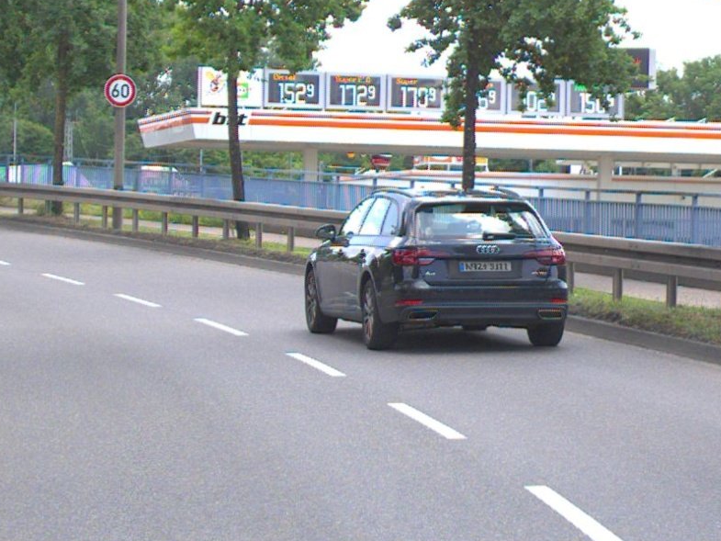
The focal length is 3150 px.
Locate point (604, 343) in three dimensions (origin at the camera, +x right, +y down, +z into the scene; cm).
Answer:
(212, 64, 2731)

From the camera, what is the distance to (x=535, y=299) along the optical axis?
88.4 feet

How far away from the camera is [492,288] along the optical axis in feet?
88.4

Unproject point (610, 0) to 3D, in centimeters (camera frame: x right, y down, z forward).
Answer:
(308, -331, 3876)

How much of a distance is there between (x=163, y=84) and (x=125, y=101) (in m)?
5.08

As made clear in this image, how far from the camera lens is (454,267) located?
88.3ft

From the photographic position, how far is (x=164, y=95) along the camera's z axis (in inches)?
2326

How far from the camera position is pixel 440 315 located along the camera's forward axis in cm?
2734

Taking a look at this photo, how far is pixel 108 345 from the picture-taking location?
90.4ft

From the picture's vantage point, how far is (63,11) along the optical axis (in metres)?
64.3

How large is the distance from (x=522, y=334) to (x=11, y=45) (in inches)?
1841

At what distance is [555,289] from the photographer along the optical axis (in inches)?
1061

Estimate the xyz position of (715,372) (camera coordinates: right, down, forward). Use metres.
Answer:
(2.69, 0.77, 23.82)

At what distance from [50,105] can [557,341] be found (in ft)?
129

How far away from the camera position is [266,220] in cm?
5240
